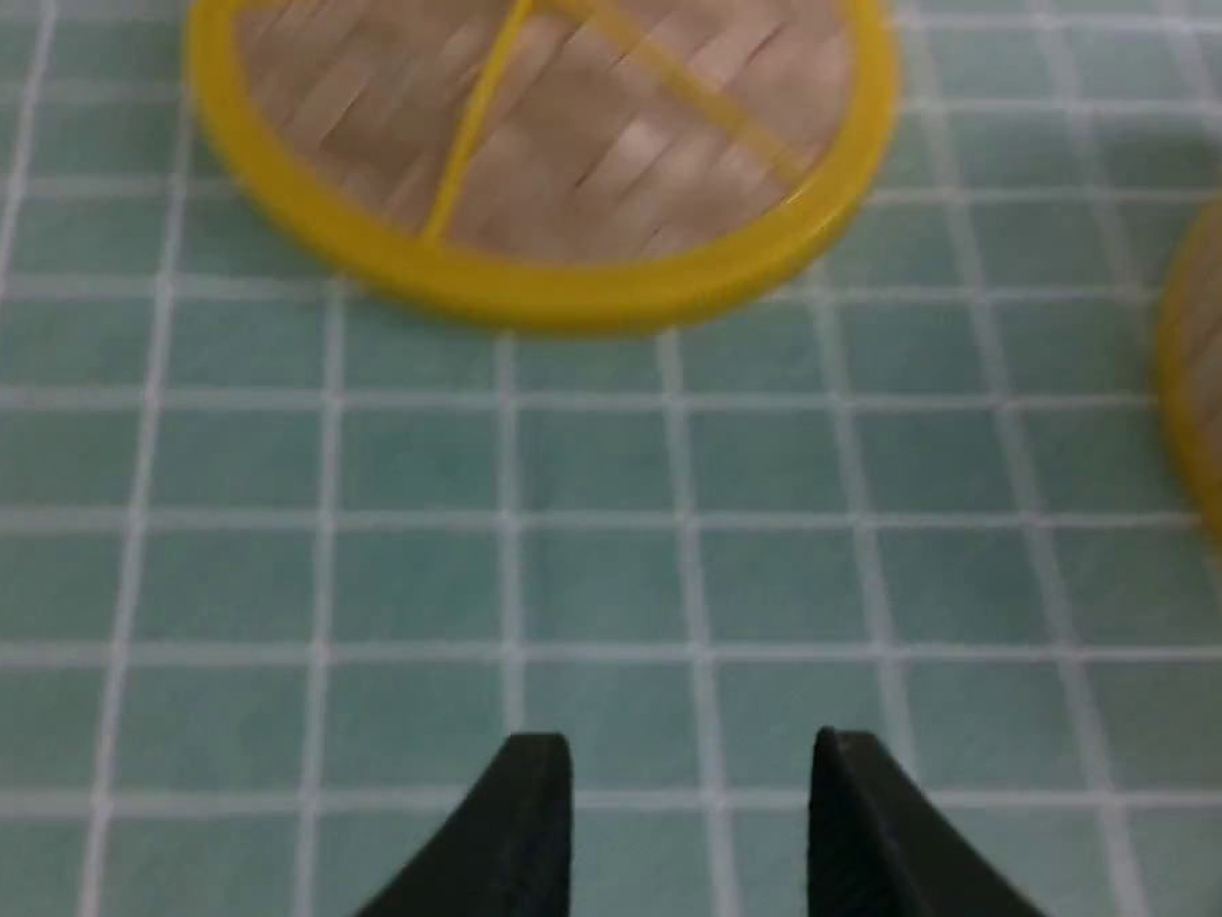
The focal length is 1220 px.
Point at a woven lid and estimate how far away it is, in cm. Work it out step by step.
Pixel: (582, 133)
Edge pixels: (277, 132), (836, 132)
Apparent size = 836 - 277 = 559 px
Real size ≈ 17.3 cm
Distance = focal length * real size / apparent size = 1220 * 17.3 / 559 = 37.8 cm
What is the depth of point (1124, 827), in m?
0.308
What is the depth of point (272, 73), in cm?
37.8
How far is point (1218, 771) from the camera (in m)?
0.315
